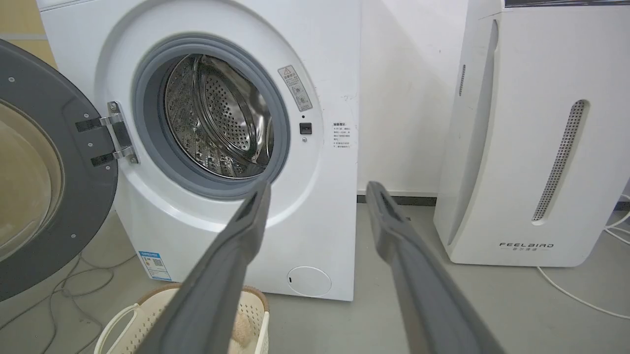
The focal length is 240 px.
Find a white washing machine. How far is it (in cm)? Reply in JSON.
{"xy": [167, 74], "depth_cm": 49.5}
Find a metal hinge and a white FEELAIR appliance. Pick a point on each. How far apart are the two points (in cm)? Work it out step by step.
Metal hinge: at (112, 121), depth ≈ 49.5 cm
White FEELAIR appliance: at (537, 166), depth ≈ 54.5 cm
Gap across the image ≈ 94.4 cm
Depth gap = 54.5 - 49.5 = 5.0 cm
Total distance = sqrt(gap across the image^2 + depth gap^2) = sqrt(94.4^2 + 5.0^2) = 94.5 cm
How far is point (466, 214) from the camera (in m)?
0.653
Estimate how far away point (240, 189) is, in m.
0.537
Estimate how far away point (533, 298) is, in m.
0.615
